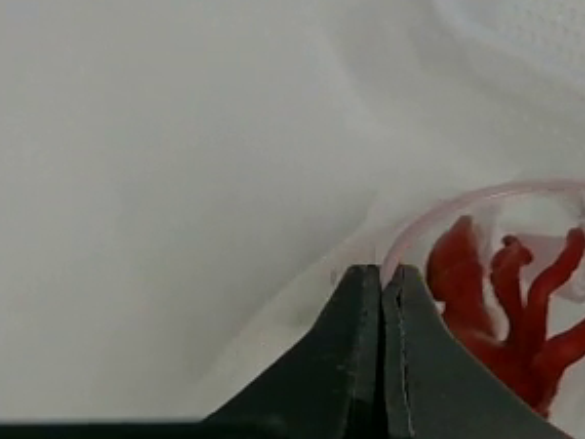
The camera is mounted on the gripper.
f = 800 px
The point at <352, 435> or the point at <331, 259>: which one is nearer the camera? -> The point at <352, 435>.
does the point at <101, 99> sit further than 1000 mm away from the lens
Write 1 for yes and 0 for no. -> 0
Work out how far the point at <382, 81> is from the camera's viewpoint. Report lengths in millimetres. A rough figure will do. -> 532 mm.
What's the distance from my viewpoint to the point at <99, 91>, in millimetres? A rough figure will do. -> 532 mm.
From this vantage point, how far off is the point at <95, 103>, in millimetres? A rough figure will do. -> 529 mm.
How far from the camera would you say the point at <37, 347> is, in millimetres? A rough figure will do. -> 479 mm.
